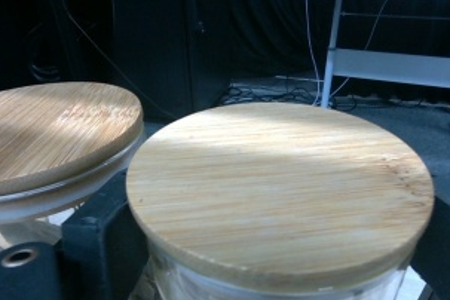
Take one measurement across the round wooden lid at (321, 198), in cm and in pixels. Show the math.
Actual size ≈ 6.3 cm
Endpoints: (129, 198), (432, 198)
Apparent size = 432 - 129 = 303 px
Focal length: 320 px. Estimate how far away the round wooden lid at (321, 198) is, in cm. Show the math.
Distance = focal length * actual size / apparent size = 320 * 6.3 / 303 = 6.7 cm
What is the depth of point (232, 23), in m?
2.06
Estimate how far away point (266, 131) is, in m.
0.09
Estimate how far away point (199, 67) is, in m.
1.63
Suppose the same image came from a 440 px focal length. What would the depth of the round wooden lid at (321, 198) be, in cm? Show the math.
Distance = focal length * actual size / apparent size = 440 * 6.3 / 303 = 9.1 cm
